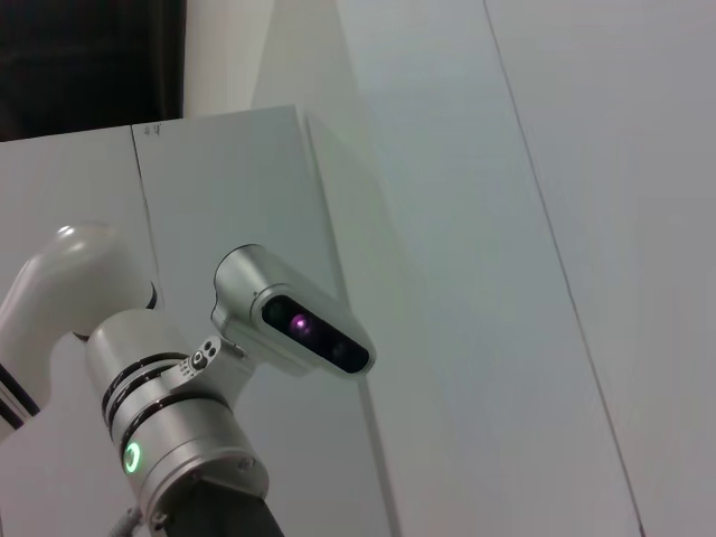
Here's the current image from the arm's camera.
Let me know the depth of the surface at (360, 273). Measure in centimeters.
123.1

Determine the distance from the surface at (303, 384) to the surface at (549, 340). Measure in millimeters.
760

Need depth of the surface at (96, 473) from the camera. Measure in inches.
51.5

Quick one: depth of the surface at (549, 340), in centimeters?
67.6

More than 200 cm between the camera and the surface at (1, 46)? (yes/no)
Yes

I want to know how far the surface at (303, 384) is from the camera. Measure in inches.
53.3

